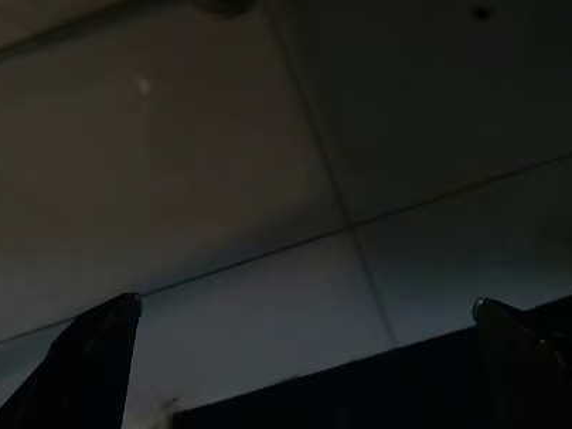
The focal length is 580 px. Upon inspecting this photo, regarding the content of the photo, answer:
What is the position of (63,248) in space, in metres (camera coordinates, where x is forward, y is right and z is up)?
(0.873, -0.341, -0.052)

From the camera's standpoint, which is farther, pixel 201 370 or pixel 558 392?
pixel 201 370

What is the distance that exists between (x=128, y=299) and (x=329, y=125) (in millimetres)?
812

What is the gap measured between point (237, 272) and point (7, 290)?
0.355 metres

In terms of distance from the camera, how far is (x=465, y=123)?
2.882 ft

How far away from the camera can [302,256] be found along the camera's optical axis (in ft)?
2.710

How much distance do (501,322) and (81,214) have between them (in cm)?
86.8

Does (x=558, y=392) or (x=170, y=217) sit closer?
(x=558, y=392)

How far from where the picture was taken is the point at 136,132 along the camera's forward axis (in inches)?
36.86

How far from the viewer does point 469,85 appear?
898 mm

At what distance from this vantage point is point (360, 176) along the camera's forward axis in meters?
0.865

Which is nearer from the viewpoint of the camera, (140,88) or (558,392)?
(558,392)

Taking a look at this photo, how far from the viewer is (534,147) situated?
33.74 inches

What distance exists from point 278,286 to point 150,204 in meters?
0.239

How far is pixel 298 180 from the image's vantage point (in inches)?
34.35

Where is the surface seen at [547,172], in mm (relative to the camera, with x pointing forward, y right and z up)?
(844, 376, 61)

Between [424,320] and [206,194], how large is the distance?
0.366 metres

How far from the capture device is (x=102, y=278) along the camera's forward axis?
2.775 ft

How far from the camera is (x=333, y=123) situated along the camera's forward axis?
0.901 meters

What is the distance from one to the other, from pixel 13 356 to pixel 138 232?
0.826 ft

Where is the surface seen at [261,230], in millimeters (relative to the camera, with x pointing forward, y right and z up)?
(849, -37, -23)
